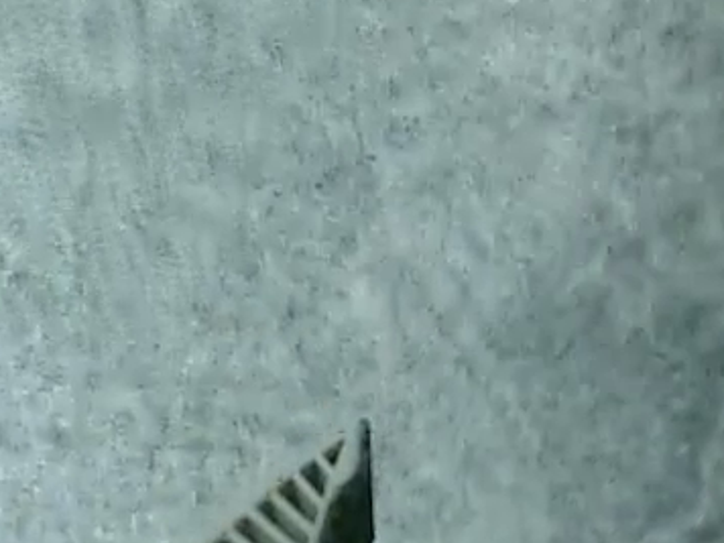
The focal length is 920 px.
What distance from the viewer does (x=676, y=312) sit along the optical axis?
19.9 cm

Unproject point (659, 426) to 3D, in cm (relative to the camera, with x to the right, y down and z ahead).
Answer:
(6.6, 3.4, 19.7)

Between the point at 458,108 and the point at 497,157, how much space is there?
0.047 ft

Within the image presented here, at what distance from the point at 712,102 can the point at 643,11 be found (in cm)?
2.6

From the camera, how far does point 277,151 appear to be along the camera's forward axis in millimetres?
215

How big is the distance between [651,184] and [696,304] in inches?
1.14

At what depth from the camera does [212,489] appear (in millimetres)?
207

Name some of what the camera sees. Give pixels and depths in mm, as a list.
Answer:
- grey carpet (336, 153): 213 mm

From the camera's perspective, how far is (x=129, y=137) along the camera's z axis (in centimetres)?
21.9

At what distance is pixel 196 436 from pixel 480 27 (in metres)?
0.11

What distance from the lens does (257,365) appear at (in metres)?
0.21

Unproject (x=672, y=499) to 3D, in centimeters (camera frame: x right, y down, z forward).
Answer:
(6.9, 5.1, 19.5)

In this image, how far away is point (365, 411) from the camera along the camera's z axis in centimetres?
20.6

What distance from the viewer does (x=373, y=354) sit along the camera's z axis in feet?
0.68

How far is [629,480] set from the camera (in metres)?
0.20
